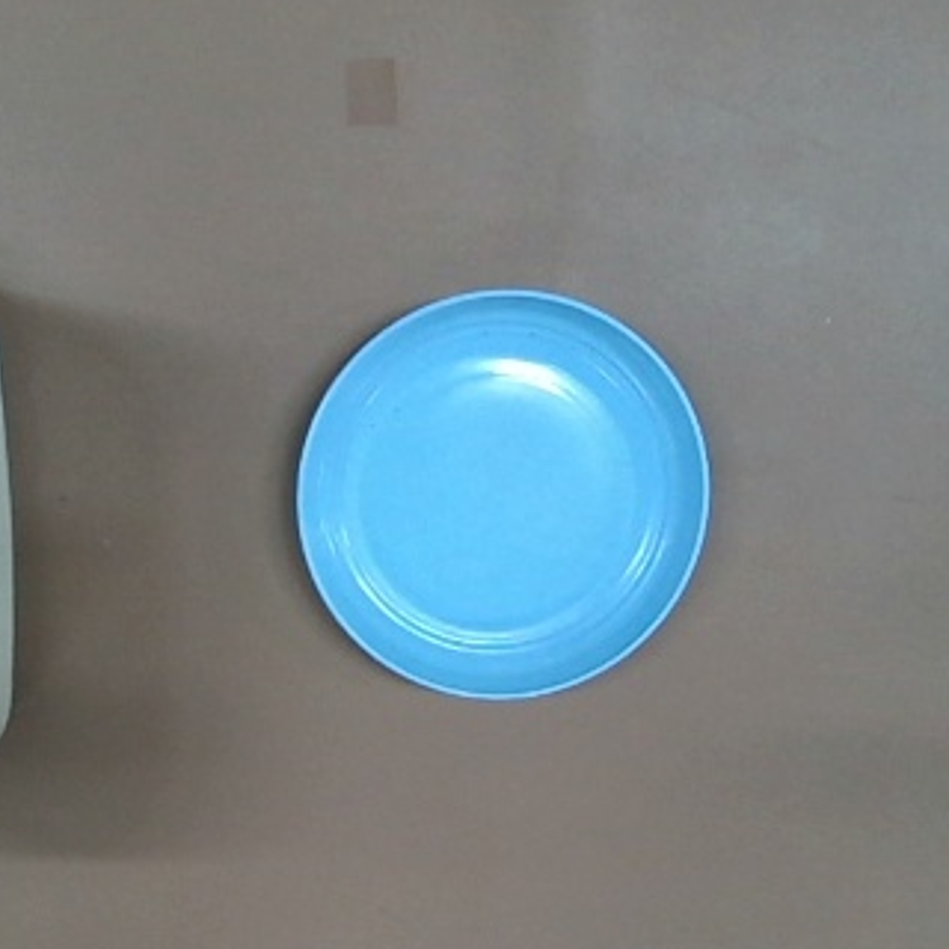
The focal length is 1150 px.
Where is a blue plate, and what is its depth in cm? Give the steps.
Pixel: (502, 490)
Opposite edges: (298, 495), (707, 495)
Size in the image = 707 - 298 = 409 px
Actual size ≈ 19.8 cm
Distance from the camera = focal length × actual size / size in the image = 1150 × 19.8 / 409 = 55.7 cm
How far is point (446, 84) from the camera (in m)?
0.539
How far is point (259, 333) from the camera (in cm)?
55.8
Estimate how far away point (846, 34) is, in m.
0.539
